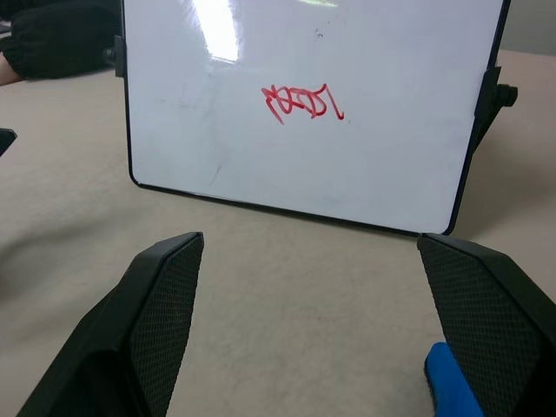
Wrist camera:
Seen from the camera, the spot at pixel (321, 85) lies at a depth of twenty-six centimetres.
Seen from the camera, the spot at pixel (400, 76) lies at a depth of twenty-four centimetres.
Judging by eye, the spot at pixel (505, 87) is twenty-four centimetres from the camera.
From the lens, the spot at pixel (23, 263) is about twenty-five centimetres away.
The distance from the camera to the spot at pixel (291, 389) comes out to eighteen centimetres.
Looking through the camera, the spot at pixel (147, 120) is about thirty-one centimetres away.
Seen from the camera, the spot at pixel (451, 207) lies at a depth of twenty-five centimetres.
